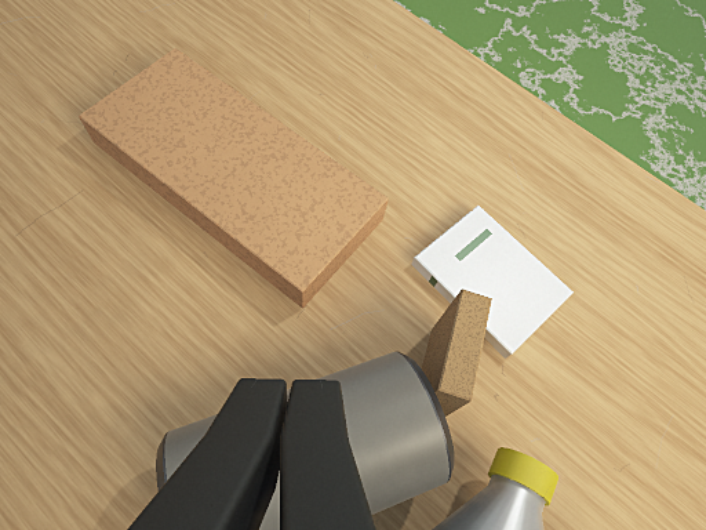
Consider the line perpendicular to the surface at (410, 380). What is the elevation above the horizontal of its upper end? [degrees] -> 66
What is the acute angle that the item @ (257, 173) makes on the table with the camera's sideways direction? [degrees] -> 38
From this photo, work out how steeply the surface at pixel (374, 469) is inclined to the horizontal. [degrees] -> 29
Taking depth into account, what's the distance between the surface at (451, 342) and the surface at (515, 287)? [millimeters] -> 95
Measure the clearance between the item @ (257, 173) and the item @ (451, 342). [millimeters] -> 68
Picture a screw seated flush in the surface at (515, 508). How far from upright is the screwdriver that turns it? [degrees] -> 30
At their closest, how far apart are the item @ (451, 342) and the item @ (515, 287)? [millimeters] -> 13
